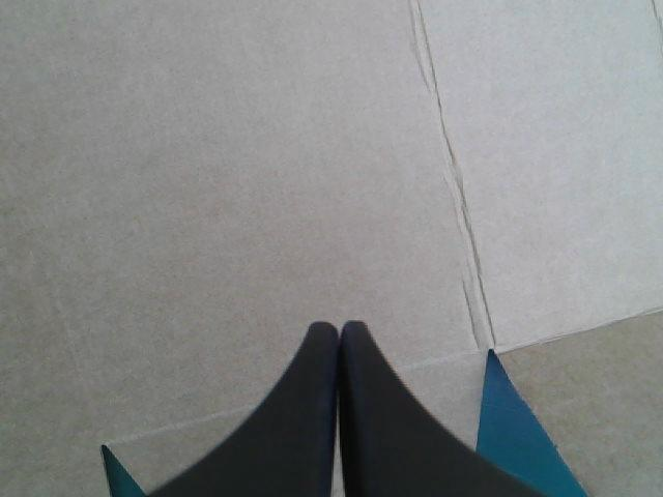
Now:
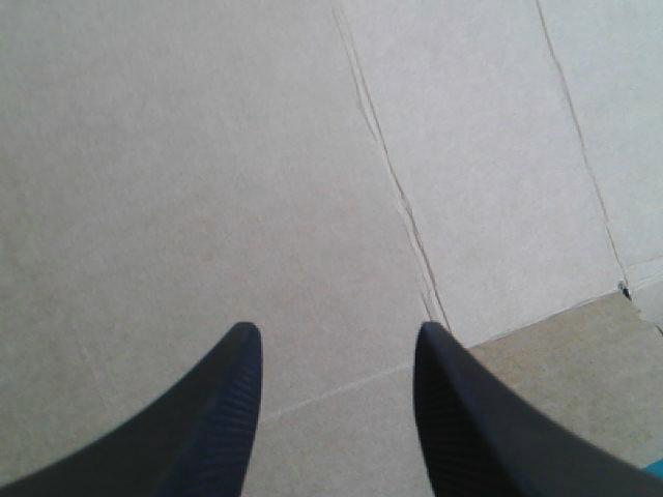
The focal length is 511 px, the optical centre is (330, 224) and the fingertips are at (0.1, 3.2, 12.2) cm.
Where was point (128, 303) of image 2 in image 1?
[114, 256]
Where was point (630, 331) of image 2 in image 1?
out of view
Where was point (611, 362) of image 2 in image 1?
out of view
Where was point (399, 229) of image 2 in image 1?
[445, 202]
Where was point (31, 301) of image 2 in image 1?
[1, 241]
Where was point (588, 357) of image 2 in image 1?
[659, 377]
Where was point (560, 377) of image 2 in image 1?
[624, 398]
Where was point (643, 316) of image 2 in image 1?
out of view
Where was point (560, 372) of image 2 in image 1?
[624, 392]
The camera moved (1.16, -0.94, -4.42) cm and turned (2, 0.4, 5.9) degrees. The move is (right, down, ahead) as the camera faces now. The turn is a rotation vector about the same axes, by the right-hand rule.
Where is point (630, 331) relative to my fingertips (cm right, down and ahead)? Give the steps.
Same point in image 1: out of view, so can't triangulate
Estimated depth ≈ 25.5 cm
Right of the camera ≈ 14.8 cm
Down from the camera ≈ 5.3 cm
From the fingertips = (right, down, depth) - fingertips = (14.8, 5.3, 25.5) - (0.1, 3.2, 12.2) = (14.7, 2.1, 13.3) cm
Between the fingers? no
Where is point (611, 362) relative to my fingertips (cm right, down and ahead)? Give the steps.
Same point in image 1: out of view, so can't triangulate
Estimated depth ≈ 24.4 cm
Right of the camera = (x - centre x) × depth / focal length = (611 - 330) × 24.4 / 511 = 13.4 cm
Down from the camera = (y - centre y) × depth / focal length = (362 - 224) × 24.4 / 511 = 6.6 cm
From the fingertips = (right, down, depth) - fingertips = (13.4, 6.6, 24.4) - (0.1, 3.2, 12.2) = (13.3, 3.4, 12.2) cm
Between the fingers? no
